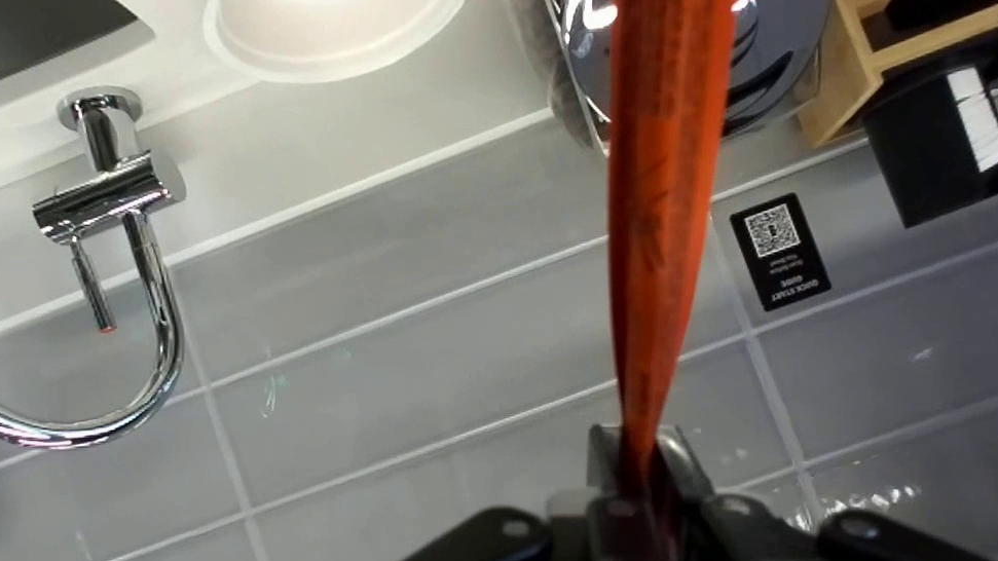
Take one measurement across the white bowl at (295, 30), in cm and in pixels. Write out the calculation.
True size ≈ 14.3 cm
Edge pixels: (204, 29), (441, 29)
Apparent size = 441 − 204 = 237 px
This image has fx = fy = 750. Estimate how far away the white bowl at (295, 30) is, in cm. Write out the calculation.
Depth = focal length × true size ÷ apparent size = 750 × 14.3 ÷ 237 = 45.3 cm
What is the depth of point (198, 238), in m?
0.546
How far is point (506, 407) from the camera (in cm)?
51.8
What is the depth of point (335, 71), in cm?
48.3
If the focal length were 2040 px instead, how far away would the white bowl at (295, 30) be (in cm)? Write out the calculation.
Depth = focal length × true size ÷ apparent size = 2040 × 14.3 ÷ 237 = 123.1 cm
